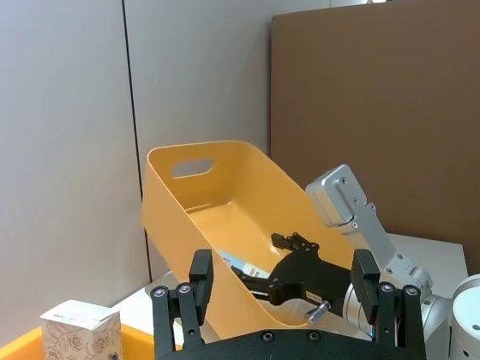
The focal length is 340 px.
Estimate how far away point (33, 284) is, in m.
0.40
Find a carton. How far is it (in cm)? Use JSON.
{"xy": [80, 337], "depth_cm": 30.5}
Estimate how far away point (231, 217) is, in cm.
56.8
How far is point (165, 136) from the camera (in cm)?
57.0
